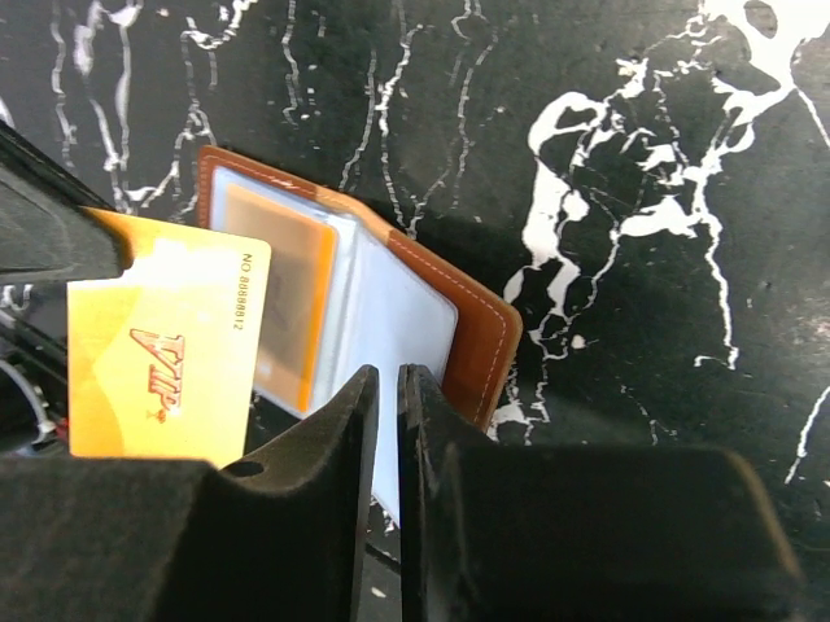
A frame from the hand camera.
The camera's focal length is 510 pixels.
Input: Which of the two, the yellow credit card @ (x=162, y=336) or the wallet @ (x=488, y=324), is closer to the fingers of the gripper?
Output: The wallet
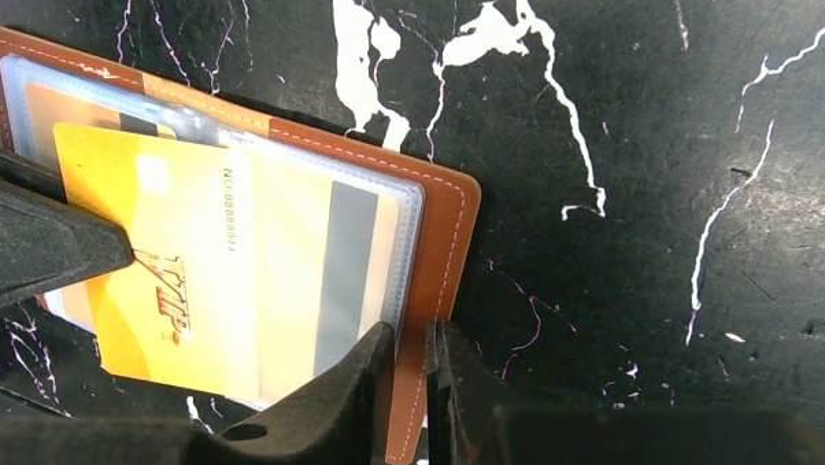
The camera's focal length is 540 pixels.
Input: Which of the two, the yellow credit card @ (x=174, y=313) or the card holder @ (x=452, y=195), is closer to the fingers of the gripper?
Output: The card holder
